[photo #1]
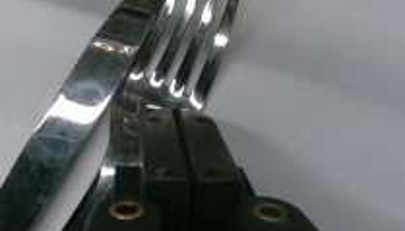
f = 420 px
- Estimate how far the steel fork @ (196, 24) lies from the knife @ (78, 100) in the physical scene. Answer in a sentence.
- The actual distance between the knife @ (78, 100) and the steel fork @ (196, 24) is close to 4.0 cm.
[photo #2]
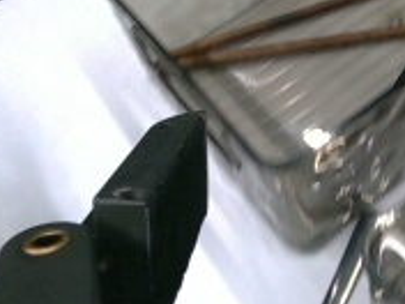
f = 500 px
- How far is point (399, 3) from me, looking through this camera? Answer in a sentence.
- Point (399, 3) appears at a camera distance of 27.4 cm.
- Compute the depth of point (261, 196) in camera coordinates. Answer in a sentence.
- In camera coordinates, point (261, 196) has a depth of 20.0 cm.
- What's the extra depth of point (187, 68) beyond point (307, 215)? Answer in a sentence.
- The range offset of point (187, 68) beyond point (307, 215) is 10.1 cm.
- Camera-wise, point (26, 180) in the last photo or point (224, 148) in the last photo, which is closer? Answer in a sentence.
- Between point (26, 180) in the last photo and point (224, 148) in the last photo, the one that comes first in depth is point (224, 148) in the last photo.
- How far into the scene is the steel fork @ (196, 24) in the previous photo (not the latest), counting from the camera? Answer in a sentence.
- The image puts the steel fork @ (196, 24) in the previous photo (not the latest) at a depth of 12.2 cm.
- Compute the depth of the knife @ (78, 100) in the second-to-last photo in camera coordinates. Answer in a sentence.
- From where the picture was taken, the knife @ (78, 100) in the second-to-last photo is about 11.8 cm away.
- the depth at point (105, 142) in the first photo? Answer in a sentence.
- Along the camera's viewing axis, point (105, 142) in the first photo is 9.8 cm out.
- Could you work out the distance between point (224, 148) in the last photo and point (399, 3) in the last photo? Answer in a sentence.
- The distance separating point (224, 148) in the last photo and point (399, 3) in the last photo is roughly 14.8 cm.
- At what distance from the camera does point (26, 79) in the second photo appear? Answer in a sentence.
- Point (26, 79) in the second photo sits 32.6 cm from the camera.
